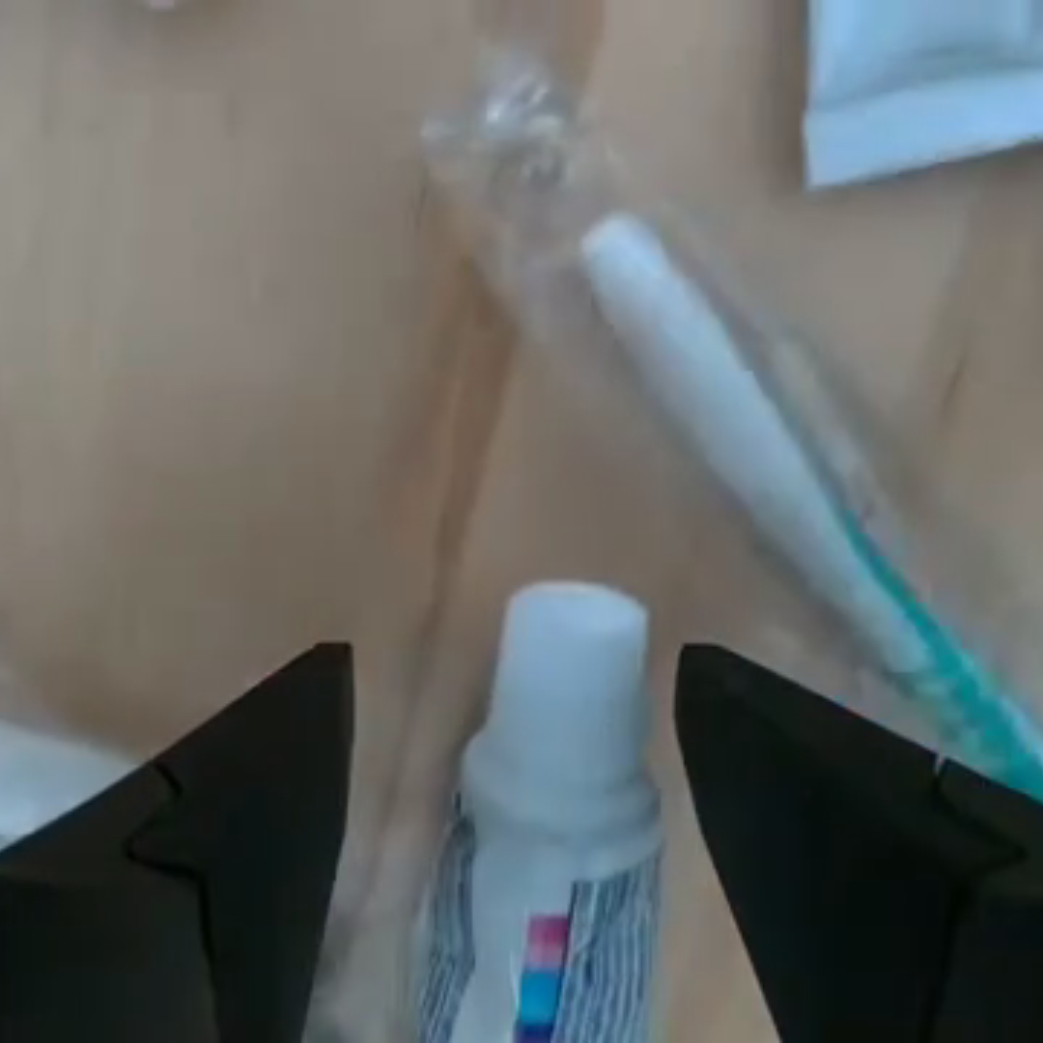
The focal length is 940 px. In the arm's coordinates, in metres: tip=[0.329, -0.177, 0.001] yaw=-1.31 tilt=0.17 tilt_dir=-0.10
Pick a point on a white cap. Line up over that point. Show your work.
White cap: at (560, 743)
Spot straight below the gripper: (523, 693)
Error right in the picture ≈ 0.003 m
Error up in the picture ≈ -0.003 m
Picture right, in the arm's axes = (cos(yaw), sin(yaw)) = (cos(-1.31), sin(-1.31)) = (0.258, -0.966)
Picture up, in the arm's axes = (-sin(yaw), cos(yaw)) = (0.966, 0.258)
Move = error right * picture right + error up * picture up = 0.003 * (0.258, -0.966) + (-0.003) * (0.966, 0.258) = (-0.002, -0.004) m
Goal = tip + move = (0.329, -0.177) + (-0.002, -0.004) = (0.327, -0.181) m
Distance to move = sqrt((-0.002)^2 + (-0.004)^2) = 0.004 m
Lined up to begin with (within 0.02 m)? 0.004 < 0.02, so yes
